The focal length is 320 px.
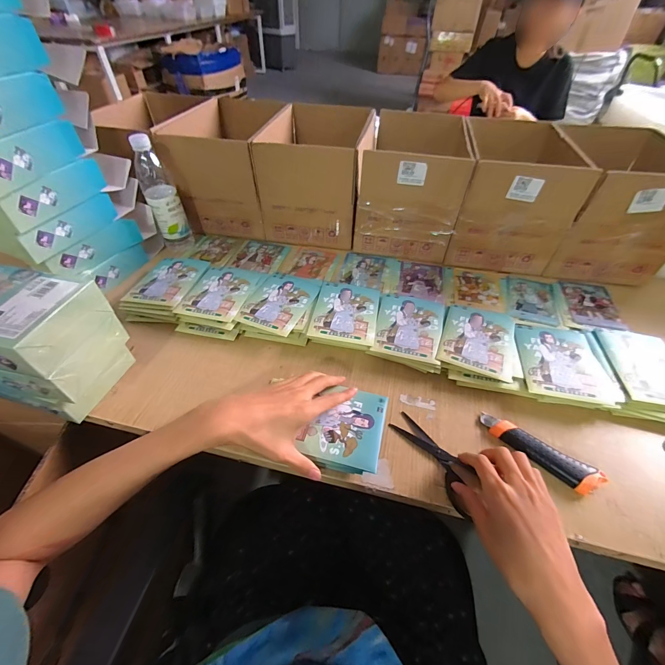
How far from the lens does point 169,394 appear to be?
0.479m

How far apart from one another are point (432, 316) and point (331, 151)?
37.2 centimetres

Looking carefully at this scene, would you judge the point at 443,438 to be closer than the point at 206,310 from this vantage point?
Yes

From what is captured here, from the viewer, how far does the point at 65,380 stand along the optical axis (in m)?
0.384

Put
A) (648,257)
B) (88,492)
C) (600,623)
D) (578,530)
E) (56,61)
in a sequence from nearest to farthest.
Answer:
(600,623) → (88,492) → (578,530) → (56,61) → (648,257)

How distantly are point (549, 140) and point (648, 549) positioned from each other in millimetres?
800

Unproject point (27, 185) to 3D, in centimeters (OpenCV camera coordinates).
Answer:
(-42.9, -20.6, 44.9)

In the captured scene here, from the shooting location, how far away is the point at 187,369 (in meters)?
0.508

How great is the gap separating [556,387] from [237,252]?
65.6 centimetres

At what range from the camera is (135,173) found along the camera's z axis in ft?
2.009

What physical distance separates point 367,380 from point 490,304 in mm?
300

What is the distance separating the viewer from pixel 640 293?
2.258ft

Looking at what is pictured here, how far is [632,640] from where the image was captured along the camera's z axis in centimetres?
83.4

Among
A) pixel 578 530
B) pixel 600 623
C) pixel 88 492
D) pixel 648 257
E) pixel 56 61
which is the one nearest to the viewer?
pixel 600 623

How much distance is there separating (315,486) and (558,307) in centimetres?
56.3

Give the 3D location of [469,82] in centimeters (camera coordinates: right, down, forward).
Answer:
(53.4, -97.0, 124.1)

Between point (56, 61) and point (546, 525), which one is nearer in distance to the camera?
point (546, 525)

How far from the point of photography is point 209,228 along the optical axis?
76.2 centimetres

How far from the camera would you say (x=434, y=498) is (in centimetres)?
38.6

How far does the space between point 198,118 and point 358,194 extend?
0.439 metres

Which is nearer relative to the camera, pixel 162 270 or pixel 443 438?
pixel 443 438

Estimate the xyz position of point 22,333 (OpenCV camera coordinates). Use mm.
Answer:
(-323, 1, 334)

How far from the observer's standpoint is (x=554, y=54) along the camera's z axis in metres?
1.237
